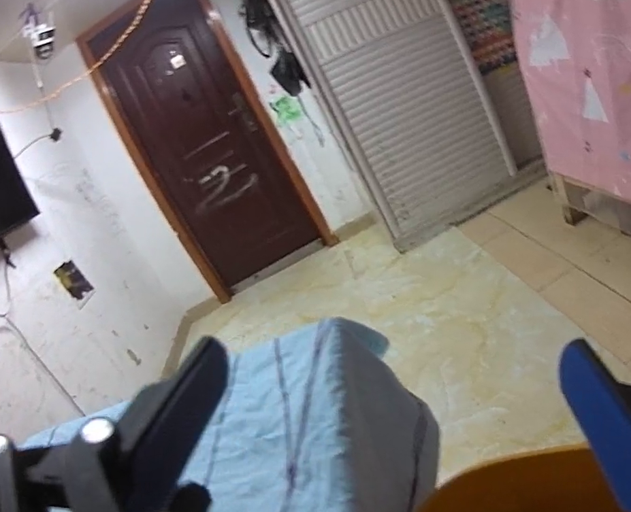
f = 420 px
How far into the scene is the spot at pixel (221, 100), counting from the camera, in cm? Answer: 245.1 cm
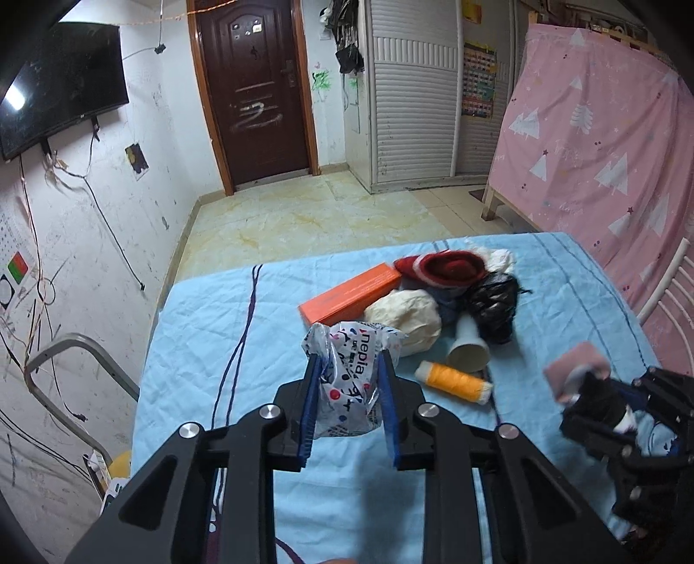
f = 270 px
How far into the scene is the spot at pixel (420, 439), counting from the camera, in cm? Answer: 6.9 cm
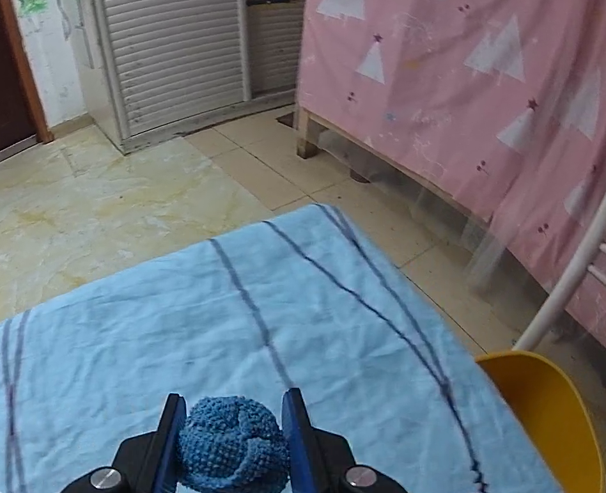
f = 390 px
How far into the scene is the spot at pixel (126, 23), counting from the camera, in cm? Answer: 142.9 cm
